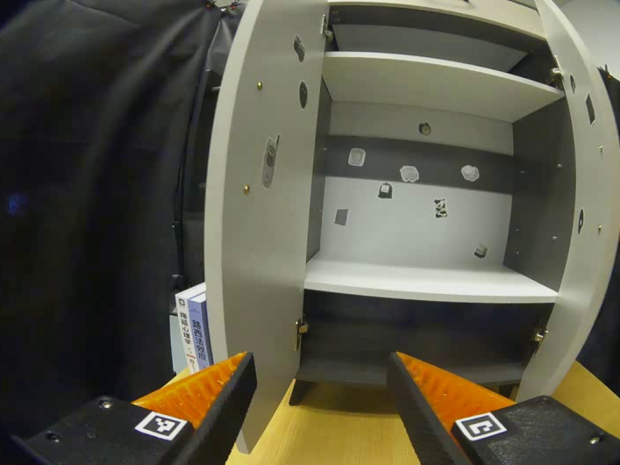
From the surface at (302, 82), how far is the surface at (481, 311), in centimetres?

I'd say 70.2 centimetres.

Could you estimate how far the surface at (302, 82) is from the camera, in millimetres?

That's 293 millimetres.

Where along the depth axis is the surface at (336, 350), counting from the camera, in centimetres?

That's 51.2 centimetres.

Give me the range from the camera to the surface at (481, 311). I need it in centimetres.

Its depth is about 60.0 centimetres.

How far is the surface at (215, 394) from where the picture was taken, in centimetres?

The surface at (215, 394) sits about 9.6 centimetres away.

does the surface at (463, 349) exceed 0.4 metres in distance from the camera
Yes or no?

yes

